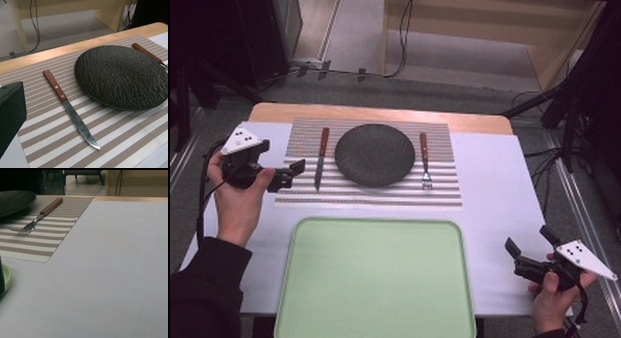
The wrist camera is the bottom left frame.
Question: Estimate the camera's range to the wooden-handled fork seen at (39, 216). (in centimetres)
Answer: Depth: 37cm.

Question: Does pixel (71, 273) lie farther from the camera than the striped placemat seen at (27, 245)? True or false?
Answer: false

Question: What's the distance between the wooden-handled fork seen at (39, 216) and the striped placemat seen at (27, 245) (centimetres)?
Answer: 11cm

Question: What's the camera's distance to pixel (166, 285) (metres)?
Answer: 0.19m, roughly.

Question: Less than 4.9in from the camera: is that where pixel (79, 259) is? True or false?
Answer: false

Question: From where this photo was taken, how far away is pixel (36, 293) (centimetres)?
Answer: The depth is 20cm.

